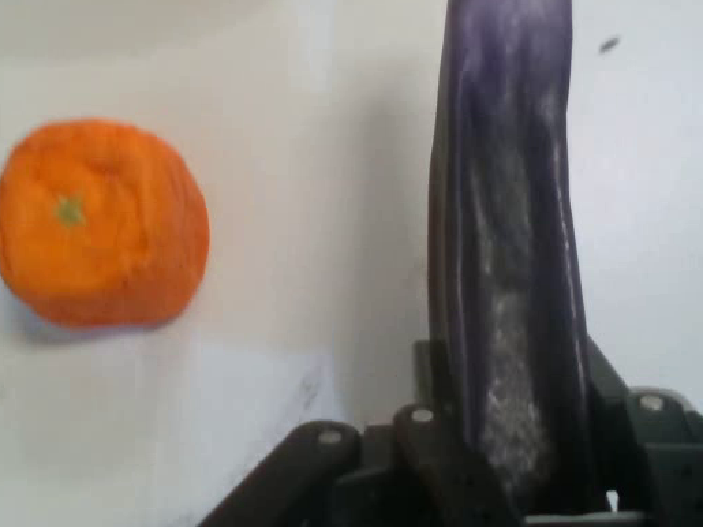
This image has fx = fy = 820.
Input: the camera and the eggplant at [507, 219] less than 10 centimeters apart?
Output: No.
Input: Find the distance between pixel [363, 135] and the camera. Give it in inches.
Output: Roughly 11 inches.
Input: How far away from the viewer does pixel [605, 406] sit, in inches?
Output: Roughly 6 inches.
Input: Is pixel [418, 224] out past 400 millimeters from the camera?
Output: No.
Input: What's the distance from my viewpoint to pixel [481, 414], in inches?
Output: Roughly 6 inches.
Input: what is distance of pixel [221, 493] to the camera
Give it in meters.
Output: Roughly 0.26 meters.
